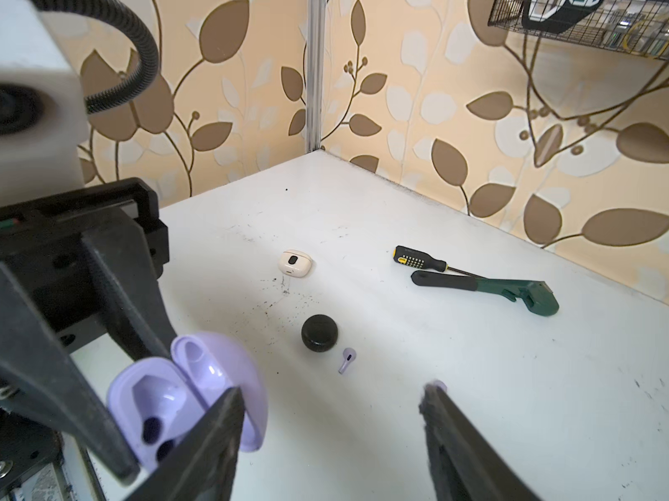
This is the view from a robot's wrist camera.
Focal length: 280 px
the lilac charging case at x=160, y=395 fingertip range (centimeters): 5.8
jaw tips to the earbud at x=350, y=353 forward along the tool axis (centimeters): 20.2
left/right shift for the earbud at x=350, y=353 (centimeters): right by 2.4
